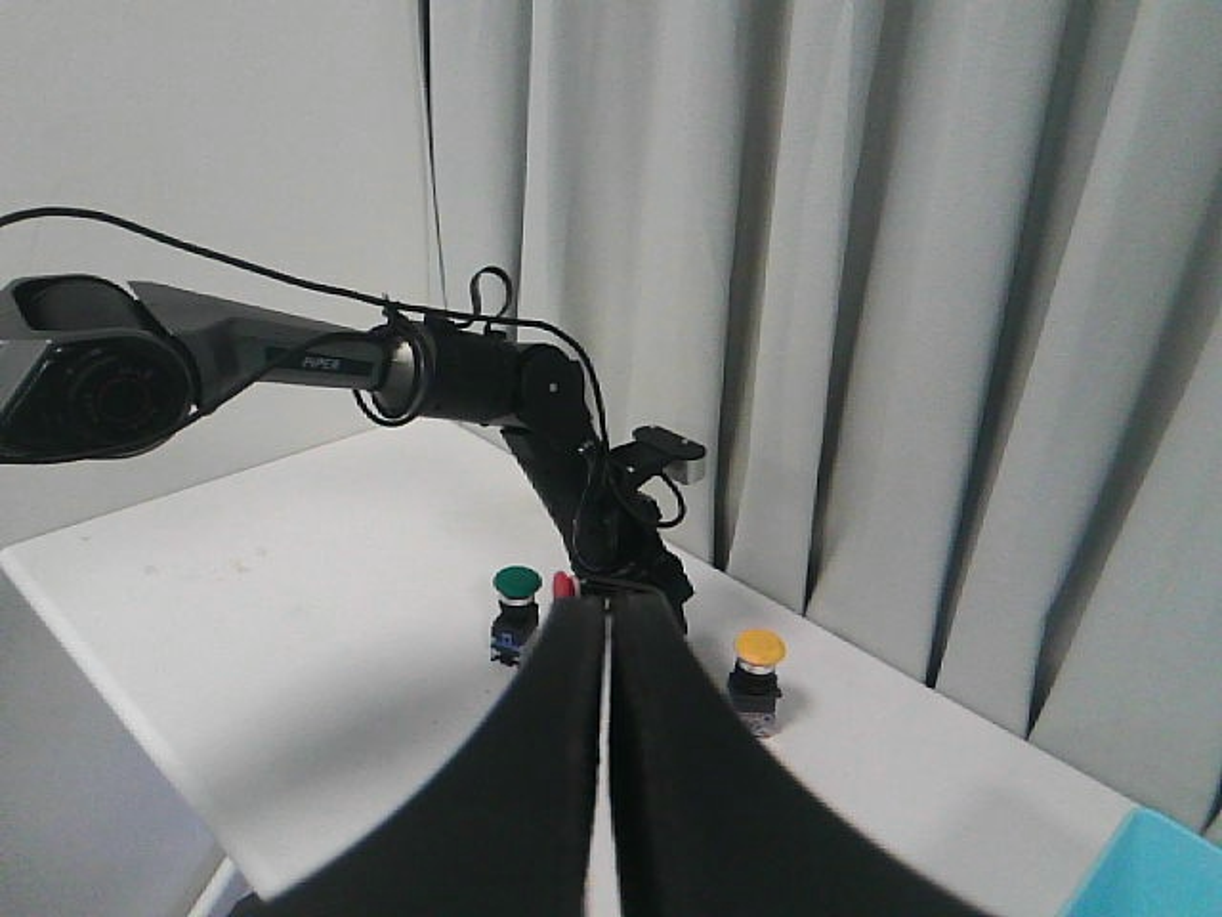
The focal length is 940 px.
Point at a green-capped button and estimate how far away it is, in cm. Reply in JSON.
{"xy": [516, 581], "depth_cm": 75.5}
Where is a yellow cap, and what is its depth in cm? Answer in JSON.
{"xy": [757, 648], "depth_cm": 70.6}
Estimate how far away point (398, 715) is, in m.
0.718
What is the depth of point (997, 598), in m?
0.716
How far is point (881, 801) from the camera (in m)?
0.686
